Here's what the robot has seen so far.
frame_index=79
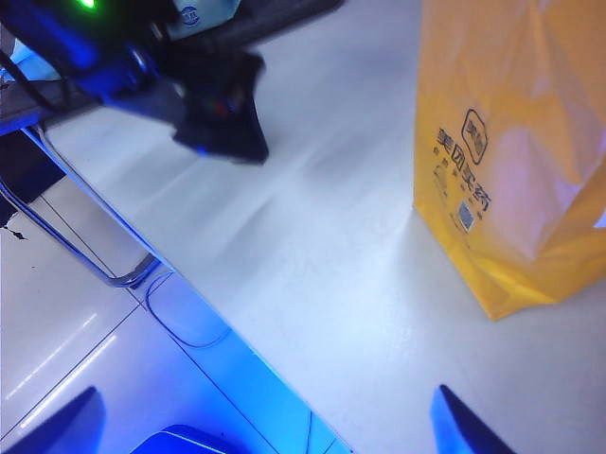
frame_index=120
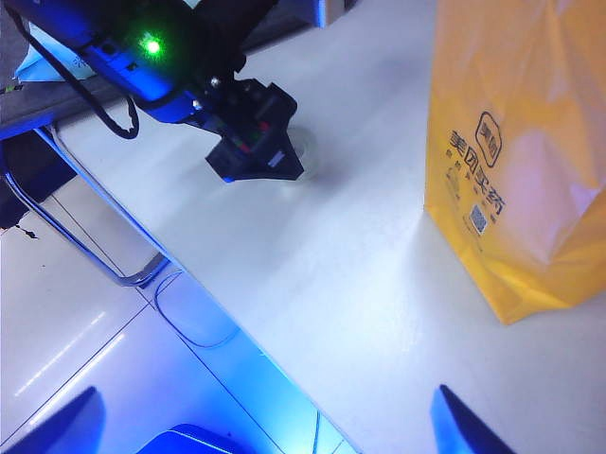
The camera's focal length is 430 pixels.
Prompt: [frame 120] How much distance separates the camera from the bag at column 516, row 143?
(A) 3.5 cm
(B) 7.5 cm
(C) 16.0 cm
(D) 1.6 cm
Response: (C)

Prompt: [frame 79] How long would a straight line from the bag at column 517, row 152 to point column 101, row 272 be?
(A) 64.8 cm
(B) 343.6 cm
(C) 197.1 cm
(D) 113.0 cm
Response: (D)

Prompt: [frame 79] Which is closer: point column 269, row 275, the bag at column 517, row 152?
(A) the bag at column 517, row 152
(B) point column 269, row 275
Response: (A)

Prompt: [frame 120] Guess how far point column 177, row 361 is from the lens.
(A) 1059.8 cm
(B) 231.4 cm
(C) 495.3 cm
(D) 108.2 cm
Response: (D)

